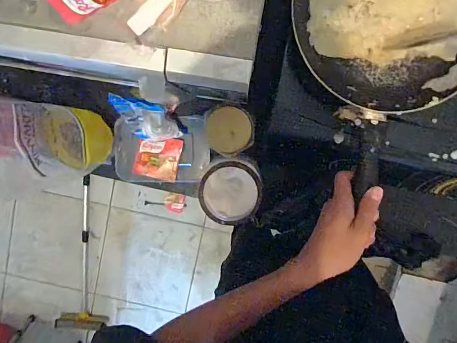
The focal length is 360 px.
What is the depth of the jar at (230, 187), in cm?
53.9
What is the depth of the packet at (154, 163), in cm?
65.1
